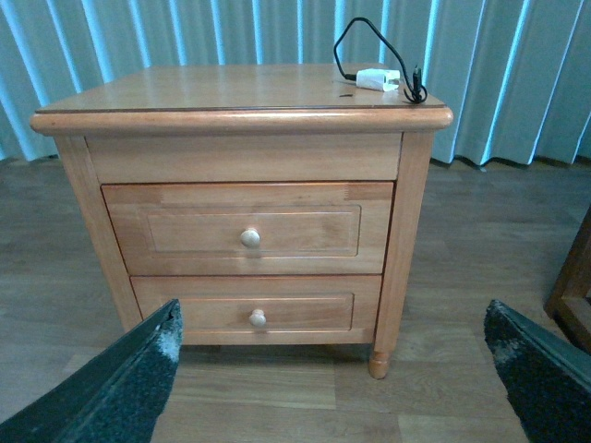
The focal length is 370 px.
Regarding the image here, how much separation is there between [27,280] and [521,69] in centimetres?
168.3

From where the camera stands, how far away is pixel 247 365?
697mm

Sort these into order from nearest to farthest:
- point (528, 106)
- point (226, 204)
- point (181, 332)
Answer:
1. point (181, 332)
2. point (226, 204)
3. point (528, 106)

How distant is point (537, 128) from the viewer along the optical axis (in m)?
1.374

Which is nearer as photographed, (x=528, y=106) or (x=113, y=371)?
(x=113, y=371)

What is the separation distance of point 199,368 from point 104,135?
1.526ft

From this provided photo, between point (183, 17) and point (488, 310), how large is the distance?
142.5 cm

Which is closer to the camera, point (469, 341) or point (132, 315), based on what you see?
point (132, 315)

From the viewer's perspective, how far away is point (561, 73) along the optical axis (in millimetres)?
1302

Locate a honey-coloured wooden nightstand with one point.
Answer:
(241, 102)

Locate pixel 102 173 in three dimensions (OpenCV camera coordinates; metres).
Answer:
(-0.238, -0.065, 0.450)

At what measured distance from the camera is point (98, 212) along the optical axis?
0.477 metres

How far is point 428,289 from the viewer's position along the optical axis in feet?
2.852

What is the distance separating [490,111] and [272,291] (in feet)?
4.054

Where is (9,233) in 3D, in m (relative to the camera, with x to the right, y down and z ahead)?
(-0.876, 0.021, 1.113)

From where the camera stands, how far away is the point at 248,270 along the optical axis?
1.731 feet

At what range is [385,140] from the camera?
1.405 feet

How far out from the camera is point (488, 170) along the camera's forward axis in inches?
57.02
